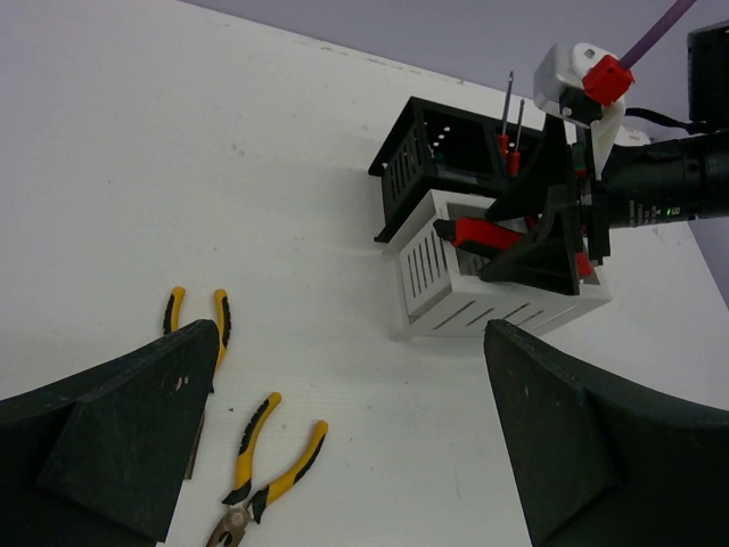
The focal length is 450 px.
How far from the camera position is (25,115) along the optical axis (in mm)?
441

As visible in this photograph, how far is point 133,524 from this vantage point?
0.097 m

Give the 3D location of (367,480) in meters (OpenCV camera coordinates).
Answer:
(0.000, 0.183, 0.403)

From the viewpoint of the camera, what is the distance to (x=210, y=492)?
1.168ft

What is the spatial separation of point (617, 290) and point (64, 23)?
0.789 m

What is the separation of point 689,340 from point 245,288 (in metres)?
0.635

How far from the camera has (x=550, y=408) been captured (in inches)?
3.83

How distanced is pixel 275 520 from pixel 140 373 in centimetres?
31.9

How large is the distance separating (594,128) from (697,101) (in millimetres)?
62

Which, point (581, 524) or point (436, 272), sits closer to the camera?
point (581, 524)

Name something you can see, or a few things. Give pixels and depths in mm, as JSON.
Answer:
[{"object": "white slotted rectangular box", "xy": [456, 299], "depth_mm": 384}, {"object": "white desk", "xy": [171, 137], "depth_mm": 490}]

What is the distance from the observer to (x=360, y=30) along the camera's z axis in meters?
0.647

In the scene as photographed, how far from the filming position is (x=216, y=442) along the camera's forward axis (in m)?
0.374

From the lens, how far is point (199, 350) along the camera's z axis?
0.134m

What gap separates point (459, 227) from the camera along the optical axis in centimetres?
38.2

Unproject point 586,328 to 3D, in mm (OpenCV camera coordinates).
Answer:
(289, 65, 584)

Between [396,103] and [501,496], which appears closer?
[501,496]

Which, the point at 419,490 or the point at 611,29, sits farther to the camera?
the point at 611,29
